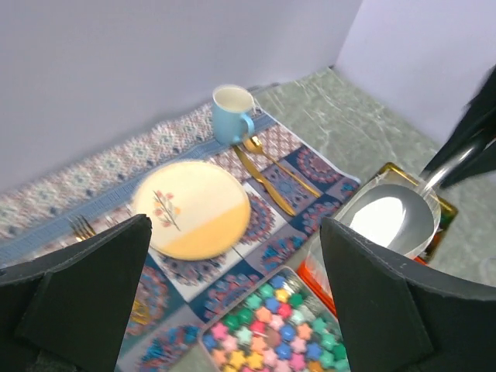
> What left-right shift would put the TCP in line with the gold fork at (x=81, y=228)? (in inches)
10.6 inches left
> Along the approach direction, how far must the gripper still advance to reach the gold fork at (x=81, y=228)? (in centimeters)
18.0 centimeters
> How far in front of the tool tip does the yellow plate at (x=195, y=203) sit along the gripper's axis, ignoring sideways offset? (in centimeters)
25.1 centimeters
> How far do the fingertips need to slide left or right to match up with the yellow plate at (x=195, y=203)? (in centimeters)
9.1 centimeters left
